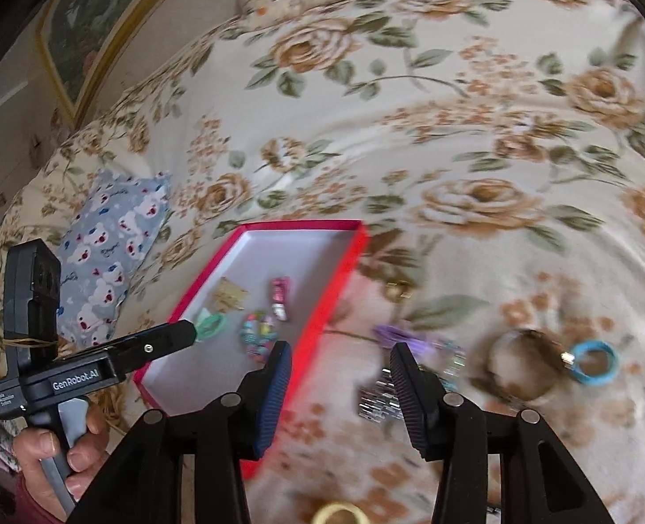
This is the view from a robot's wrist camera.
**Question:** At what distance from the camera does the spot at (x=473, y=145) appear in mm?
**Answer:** 348

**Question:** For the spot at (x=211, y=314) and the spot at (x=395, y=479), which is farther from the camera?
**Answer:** spot at (x=211, y=314)

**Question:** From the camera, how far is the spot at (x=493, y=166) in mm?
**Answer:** 301

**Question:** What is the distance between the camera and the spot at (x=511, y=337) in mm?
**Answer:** 161

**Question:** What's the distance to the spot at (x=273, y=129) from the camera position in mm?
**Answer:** 514

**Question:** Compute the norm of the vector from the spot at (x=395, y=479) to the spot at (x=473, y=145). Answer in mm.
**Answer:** 433

